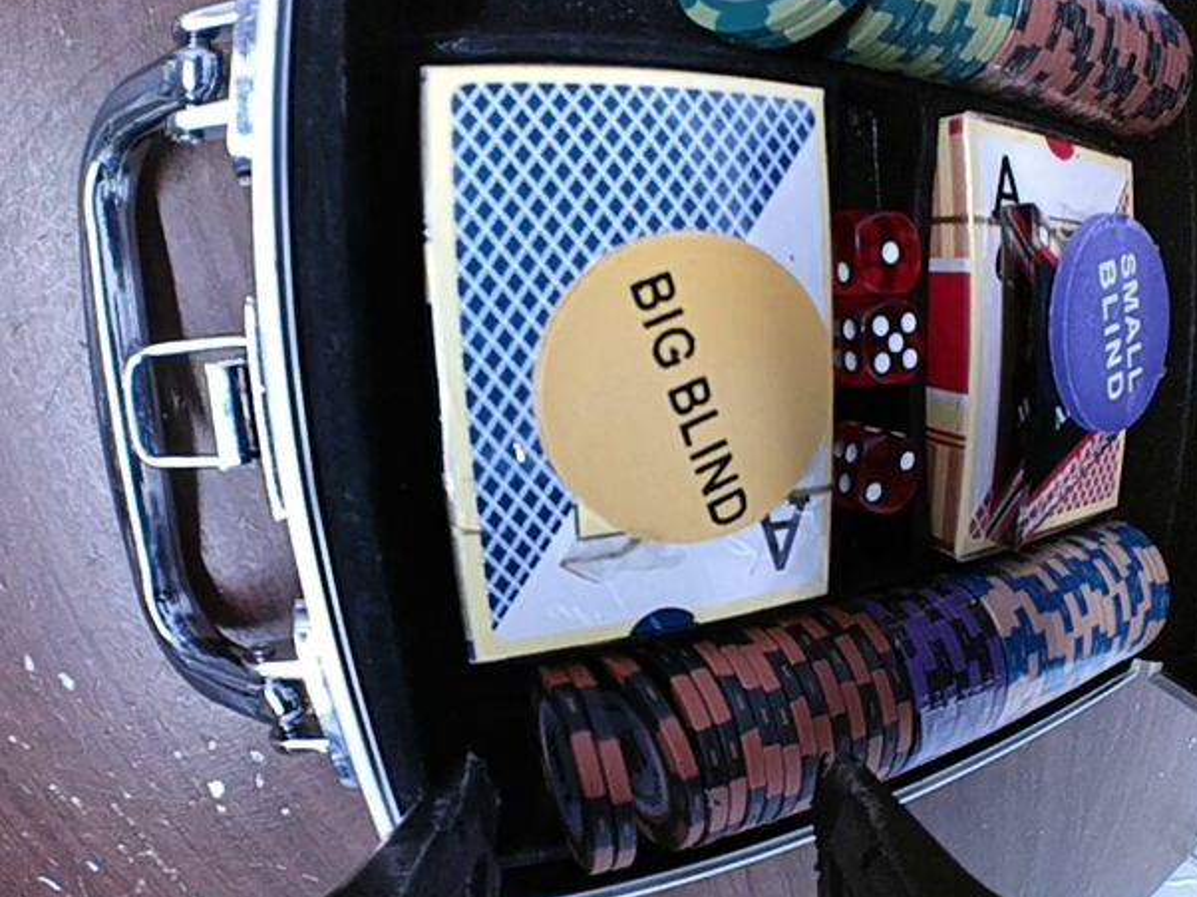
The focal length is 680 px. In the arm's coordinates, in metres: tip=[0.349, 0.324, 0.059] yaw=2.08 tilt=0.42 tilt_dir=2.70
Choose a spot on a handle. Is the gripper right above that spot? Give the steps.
Handle: at (170, 98)
Going straight down, the gripper lands at: (647, 776)
Error right in the image ≈ -0.063 m
Error up in the image ≈ 0.105 m
Image right, in the arm's axes = (cos(yaw), sin(yaw)) = (cos(2.08), sin(2.08)) = (-0.487, 0.873)
Image up, in the arm's axes = (-sin(yaw), cos(yaw)) = (-0.873, -0.487)
Move = error right · image right + error up · image up = -0.063 · (-0.487, 0.873) + 0.105 · (-0.873, -0.487) = (-0.061, -0.106) m
New position = tip + move = (0.349, 0.324) + (-0.061, -0.106) = (0.288, 0.218) m
Distance to move = √((-0.061)² + (-0.106)²) = 0.122 m
Lined up (within 0.02 m)? 0.122 ≥ 0.02, so no
